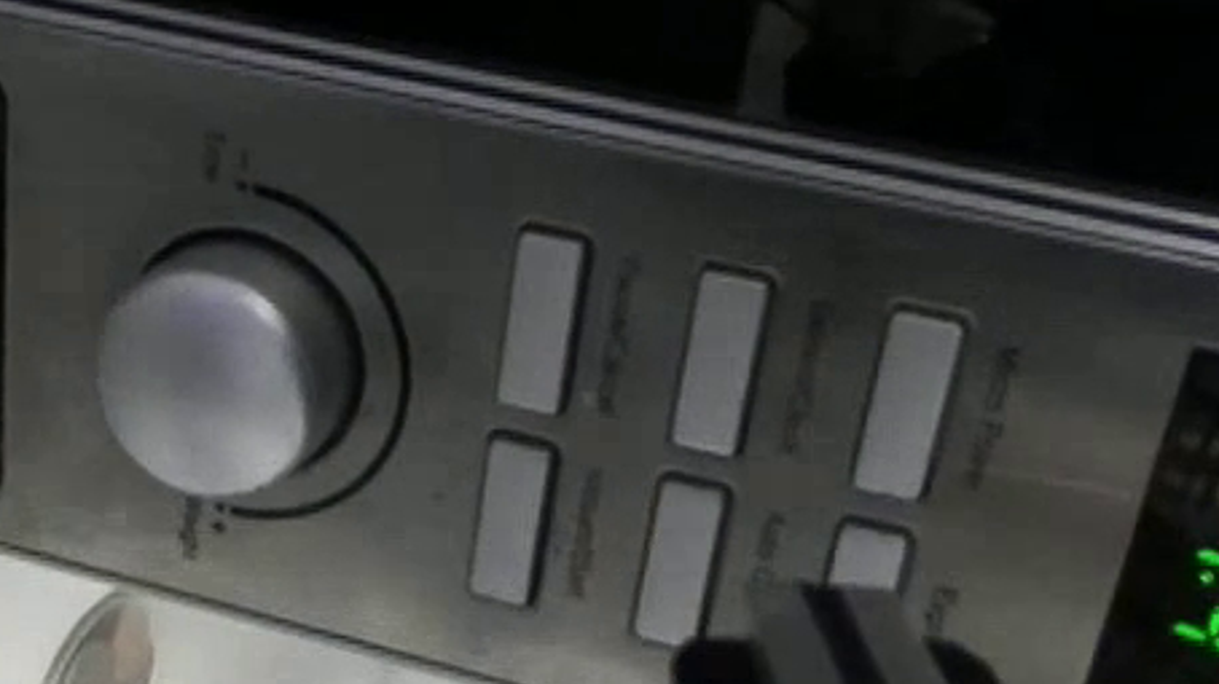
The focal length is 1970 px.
A grasp on the round knob requires a jaw opening of about 0.031 meters.
Between the lit display @ [1201, 594] and the round knob @ [224, 368], the distance is 0.116 meters.
Relative to the camera, the lit display sits at a depth of 0.217 meters.
